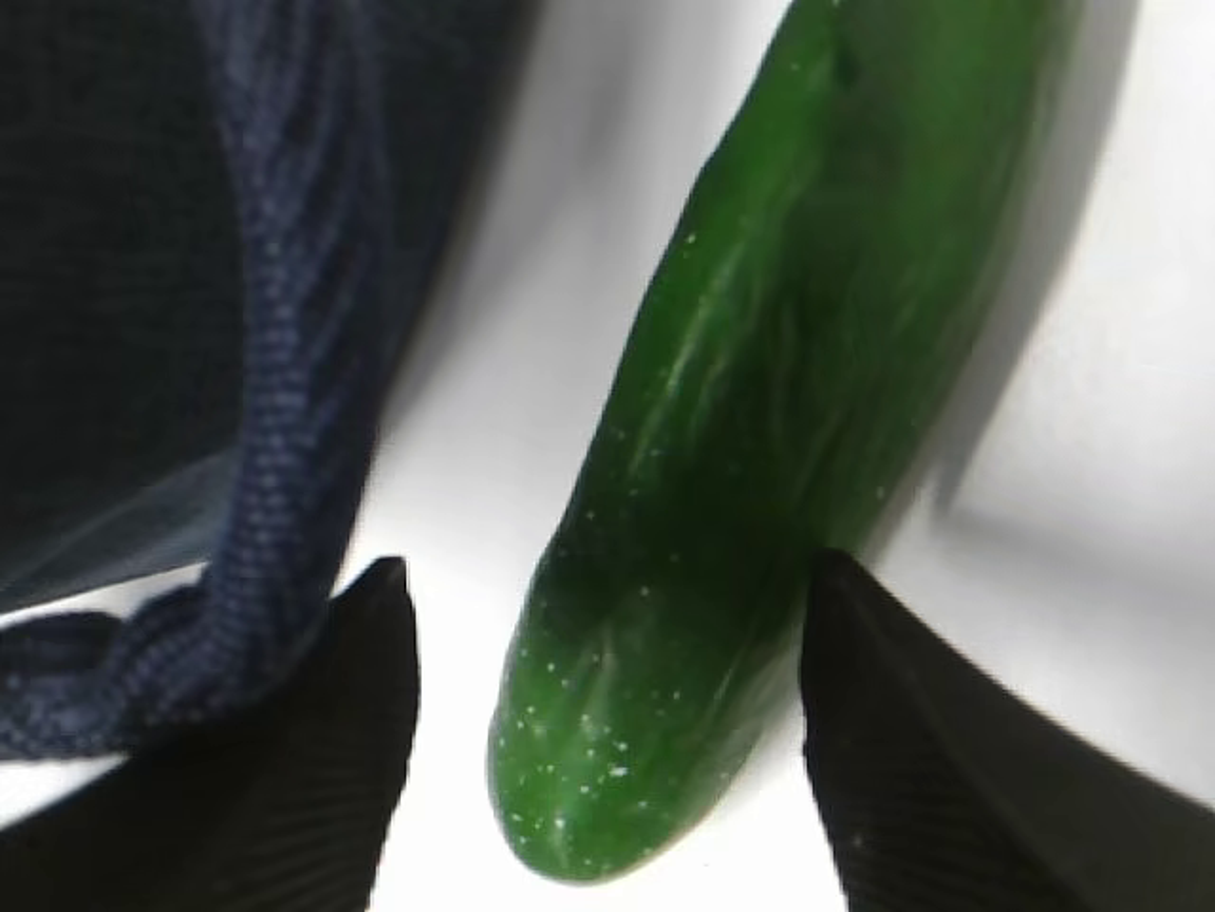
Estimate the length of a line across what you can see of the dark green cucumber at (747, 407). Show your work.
Actual span ≈ 4.2 cm
Edge pixels: (625, 353), (901, 477)
Span in the image = √((901 - 625)² + (477 - 353)²) = 303 px
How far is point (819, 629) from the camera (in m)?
0.107
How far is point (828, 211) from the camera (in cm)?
11.4
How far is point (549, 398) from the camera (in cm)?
19.4
